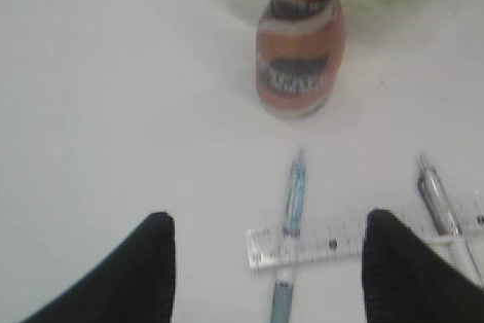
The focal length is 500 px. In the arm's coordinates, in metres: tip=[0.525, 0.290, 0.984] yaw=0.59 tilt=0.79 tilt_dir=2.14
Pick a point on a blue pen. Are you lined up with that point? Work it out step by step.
Blue pen: pixel (285, 280)
Spot straight below the gripper: (254, 308)
Offset right in the image ≈ 0.019 m
Offset up in the image ≈ 0.016 m
Image right, in the arm's axes = (cos(yaw), sin(yaw)) = (cos(0.59), sin(0.59)) = (0.831, 0.556)
Image up, in the arm's axes = (-sin(yaw), cos(yaw)) = (-0.556, 0.831)
Move = offset right × image right + offset up × image up = 0.019 × (0.831, 0.556) + 0.016 × (-0.556, 0.831) = (0.007, 0.024) m
Target = tip + move = (0.525, 0.290) + (0.007, 0.024) = (0.532, 0.314) m
Distance to move = √(0.007² + 0.024²) = 0.025 m
Lined up (within 0.02 m)? 0.025 ≥ 0.02, so no
